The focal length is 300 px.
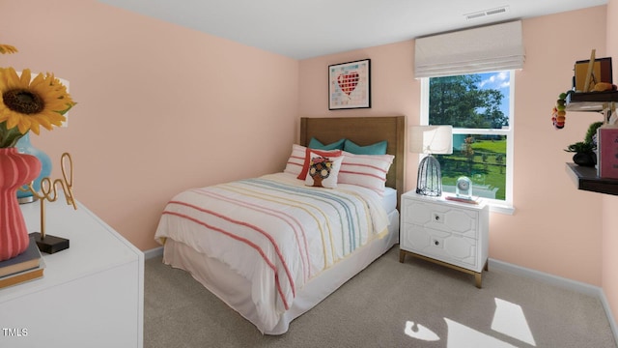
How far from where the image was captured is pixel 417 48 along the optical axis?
3275 mm

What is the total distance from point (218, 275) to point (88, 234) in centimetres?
139

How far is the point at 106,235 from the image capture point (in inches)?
41.4

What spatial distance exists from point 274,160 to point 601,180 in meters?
3.57

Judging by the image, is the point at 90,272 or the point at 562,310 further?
the point at 562,310

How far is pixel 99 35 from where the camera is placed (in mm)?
2582

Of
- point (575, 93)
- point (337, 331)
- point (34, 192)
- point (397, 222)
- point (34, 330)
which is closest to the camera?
point (34, 330)

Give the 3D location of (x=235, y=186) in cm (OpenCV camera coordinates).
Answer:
(-74, 12, 305)

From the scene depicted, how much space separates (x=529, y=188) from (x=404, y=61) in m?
1.82

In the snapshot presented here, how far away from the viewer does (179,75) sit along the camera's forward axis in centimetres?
314

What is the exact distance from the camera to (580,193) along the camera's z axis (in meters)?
2.54

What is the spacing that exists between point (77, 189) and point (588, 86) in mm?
3412

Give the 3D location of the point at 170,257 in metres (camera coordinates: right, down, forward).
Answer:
(-1.31, 0.79, 2.87)

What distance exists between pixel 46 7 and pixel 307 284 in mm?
2867

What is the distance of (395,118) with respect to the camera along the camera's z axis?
351 centimetres

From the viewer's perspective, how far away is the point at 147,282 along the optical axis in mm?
2559

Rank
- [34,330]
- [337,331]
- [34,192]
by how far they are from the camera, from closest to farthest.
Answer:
[34,330], [34,192], [337,331]

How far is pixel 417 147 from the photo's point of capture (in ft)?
9.95

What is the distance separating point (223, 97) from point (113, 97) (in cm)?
115

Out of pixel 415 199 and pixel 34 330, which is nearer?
pixel 34 330

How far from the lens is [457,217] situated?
2.68 m

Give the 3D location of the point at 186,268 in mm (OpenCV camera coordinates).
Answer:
(-1090, 840, 2711)
